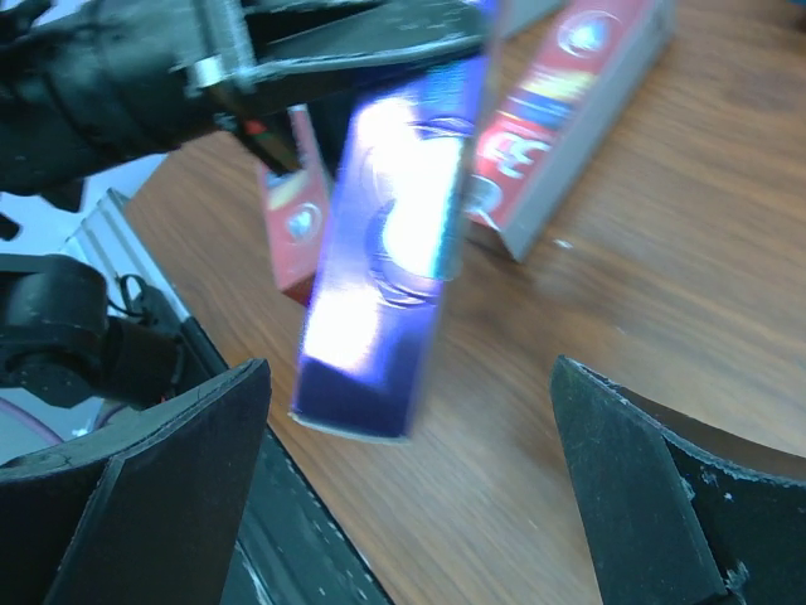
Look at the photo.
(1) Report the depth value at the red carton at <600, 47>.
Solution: The depth is 305 mm.
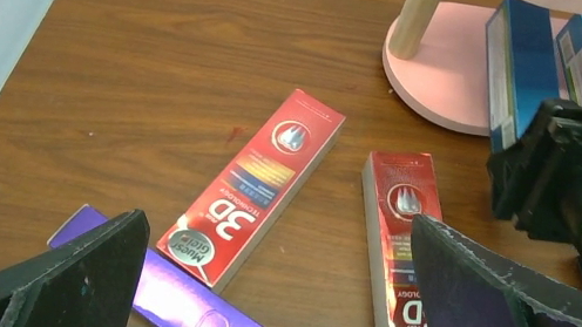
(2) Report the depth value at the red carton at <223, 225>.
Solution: The depth is 360 mm.
